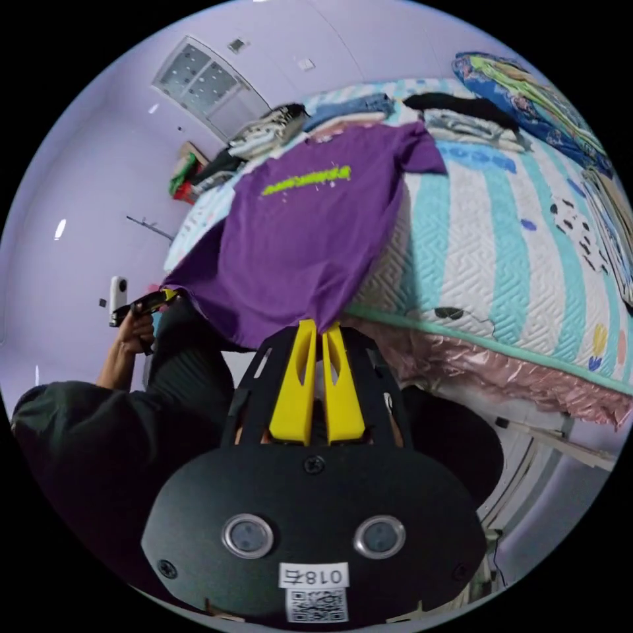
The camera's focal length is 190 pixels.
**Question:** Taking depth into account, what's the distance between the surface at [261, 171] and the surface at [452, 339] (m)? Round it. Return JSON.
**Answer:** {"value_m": 0.77}

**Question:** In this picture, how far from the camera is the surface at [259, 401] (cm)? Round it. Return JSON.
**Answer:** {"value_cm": 7}

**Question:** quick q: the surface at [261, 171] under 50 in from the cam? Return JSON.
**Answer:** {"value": true}

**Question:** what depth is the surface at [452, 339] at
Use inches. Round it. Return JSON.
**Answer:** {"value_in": 9}

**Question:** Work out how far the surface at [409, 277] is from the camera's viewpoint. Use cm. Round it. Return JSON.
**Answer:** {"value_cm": 24}

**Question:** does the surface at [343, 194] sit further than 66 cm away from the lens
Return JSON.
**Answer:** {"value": false}

